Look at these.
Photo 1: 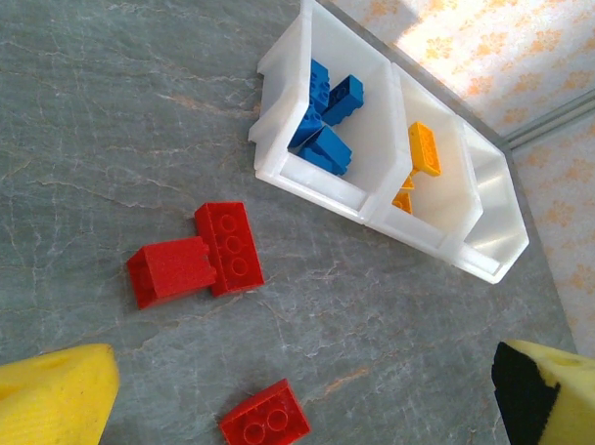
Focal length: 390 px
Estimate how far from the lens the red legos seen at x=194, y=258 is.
235 mm
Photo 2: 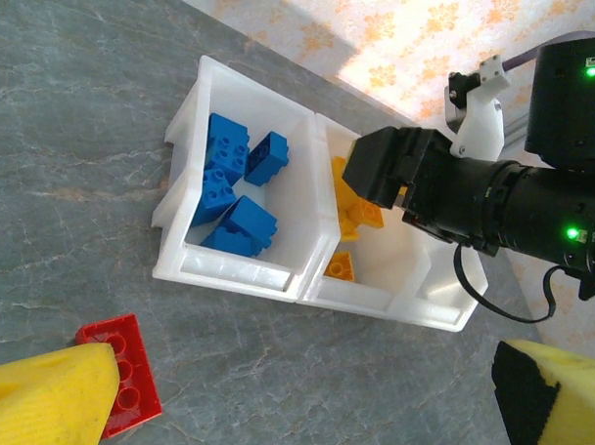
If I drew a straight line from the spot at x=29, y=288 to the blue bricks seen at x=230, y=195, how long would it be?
149 mm
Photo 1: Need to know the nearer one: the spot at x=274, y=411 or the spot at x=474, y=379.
The spot at x=274, y=411
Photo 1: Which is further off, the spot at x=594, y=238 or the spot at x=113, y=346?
The spot at x=594, y=238
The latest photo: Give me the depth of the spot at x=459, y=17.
573 mm
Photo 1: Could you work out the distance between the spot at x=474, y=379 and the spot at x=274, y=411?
291 mm
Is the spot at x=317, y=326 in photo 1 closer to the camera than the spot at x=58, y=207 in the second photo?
No
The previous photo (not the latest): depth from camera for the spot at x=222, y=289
254 mm
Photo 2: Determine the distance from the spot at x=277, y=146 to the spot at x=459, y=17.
410 mm
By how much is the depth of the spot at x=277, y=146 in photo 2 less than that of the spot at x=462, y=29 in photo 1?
275 mm
